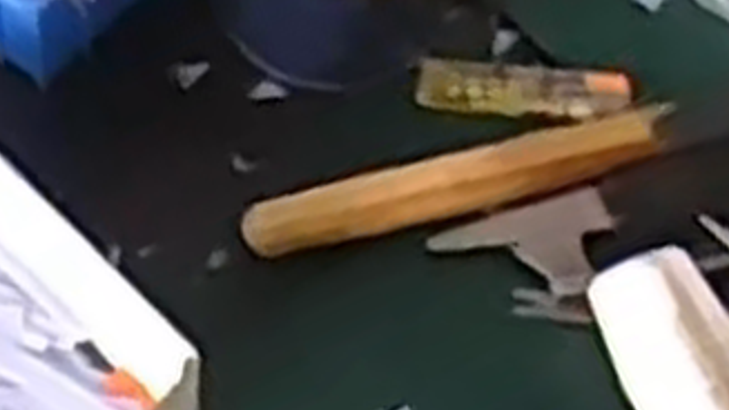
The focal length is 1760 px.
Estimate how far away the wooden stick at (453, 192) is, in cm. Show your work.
Endpoints: (240, 238), (657, 134)
Physical size: about 17.6 cm
Size in the image = sqrt((657 - 240)^2 + (238 - 134)^2) = 430 px
Depth = focal length * physical size / size in the image = 1760 * 17.6 / 430 = 72.0 cm
